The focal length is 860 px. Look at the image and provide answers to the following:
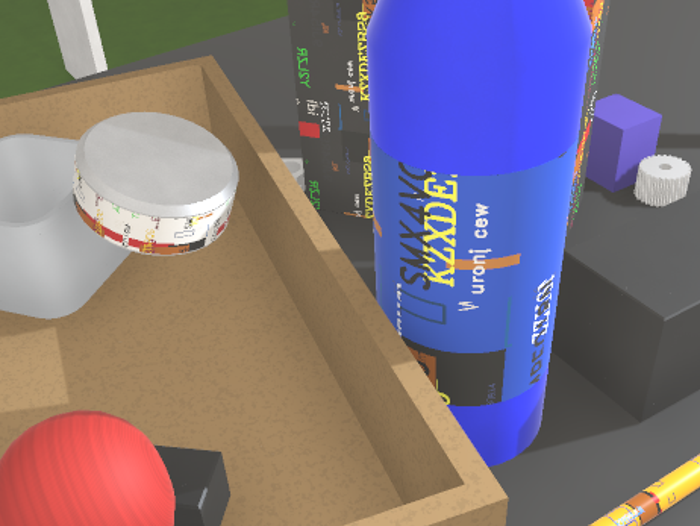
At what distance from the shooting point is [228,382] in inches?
16.96

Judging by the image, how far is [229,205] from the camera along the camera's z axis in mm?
459

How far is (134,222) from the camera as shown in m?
0.43

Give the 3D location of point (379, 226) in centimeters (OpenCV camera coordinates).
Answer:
(1.1, -1.4, 33.6)

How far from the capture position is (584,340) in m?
0.41

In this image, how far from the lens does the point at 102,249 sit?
1.636 ft

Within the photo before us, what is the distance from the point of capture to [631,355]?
389mm

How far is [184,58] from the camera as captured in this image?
2.538ft

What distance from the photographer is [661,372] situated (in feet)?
1.26

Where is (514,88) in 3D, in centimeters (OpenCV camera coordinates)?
(5.1, -5.4, 27.6)

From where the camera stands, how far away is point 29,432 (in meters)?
0.29
